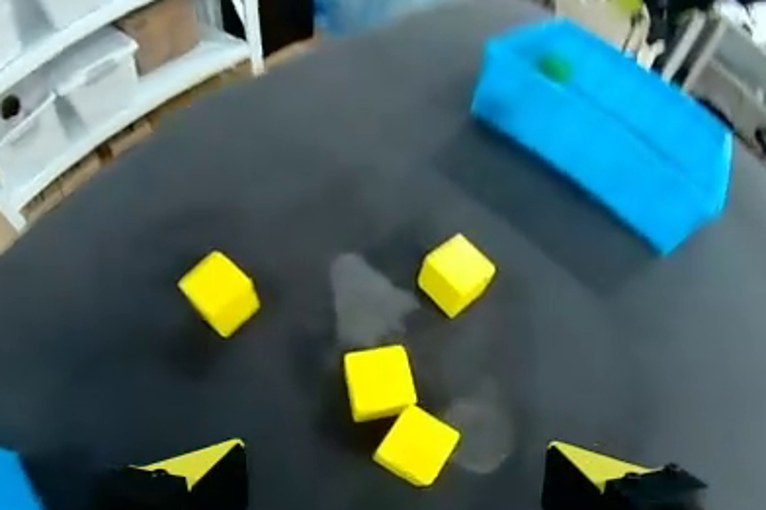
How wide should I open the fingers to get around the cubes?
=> Roughly 3.3 cm.
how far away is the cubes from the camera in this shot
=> Around 19.9 cm.
